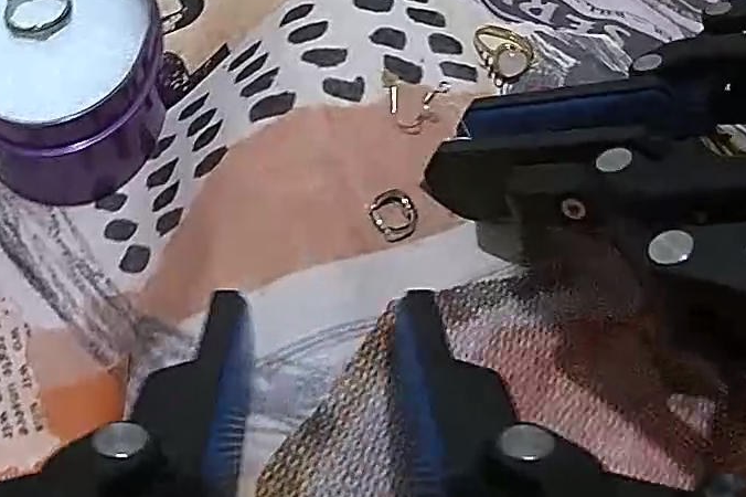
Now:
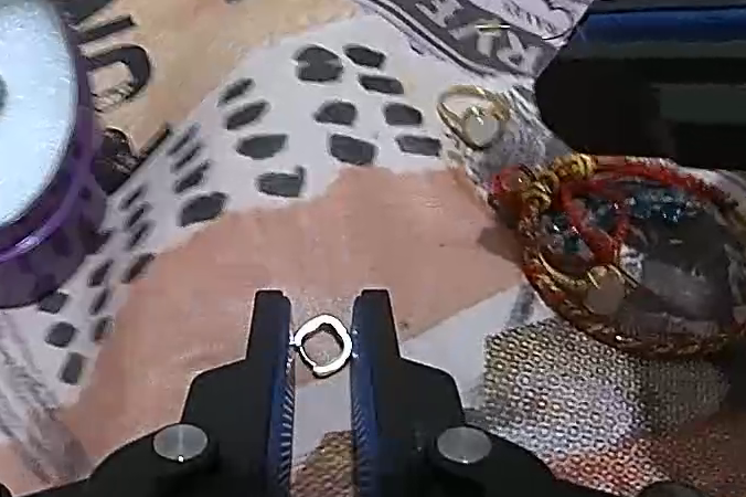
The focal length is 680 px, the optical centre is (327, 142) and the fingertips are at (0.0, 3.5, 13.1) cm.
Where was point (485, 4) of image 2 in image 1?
out of view
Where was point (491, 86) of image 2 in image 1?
[517, 30]
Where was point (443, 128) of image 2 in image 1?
[478, 59]
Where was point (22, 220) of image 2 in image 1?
[94, 117]
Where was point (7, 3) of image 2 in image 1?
out of view
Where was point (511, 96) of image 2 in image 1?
[534, 39]
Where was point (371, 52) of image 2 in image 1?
out of view
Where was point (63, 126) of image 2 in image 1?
[131, 38]
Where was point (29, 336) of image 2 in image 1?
[87, 231]
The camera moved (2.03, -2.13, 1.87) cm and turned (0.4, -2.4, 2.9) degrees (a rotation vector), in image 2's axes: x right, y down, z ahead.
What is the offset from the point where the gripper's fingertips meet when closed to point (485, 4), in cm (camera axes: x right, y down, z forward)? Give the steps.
In image 1: out of view, so can't triangulate
Depth by eye ≈ 20.1 cm
Right of the camera ≈ 4.8 cm
Down from the camera ≈ -4.2 cm
From the fingertips = (right, down, depth) − fingertips = (4.8, -4.2, 20.1) − (0.0, 3.5, 13.1) = (4.8, -7.7, 7.0) cm
Would closing now pinch that exact spot? no
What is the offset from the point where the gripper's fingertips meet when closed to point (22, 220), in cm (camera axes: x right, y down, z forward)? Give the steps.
In image 1: (94, 117)
Lens distortion: too large to triangulate
Depth by eye ≈ 14.6 cm
Right of the camera ≈ -7.1 cm
Down from the camera ≈ 1.8 cm
From the fingertips = (right, down, depth) − fingertips = (-7.1, 1.8, 14.6) − (0.0, 3.5, 13.1) = (-7.1, -1.7, 1.5) cm
Would closing now pinch that exact spot? no
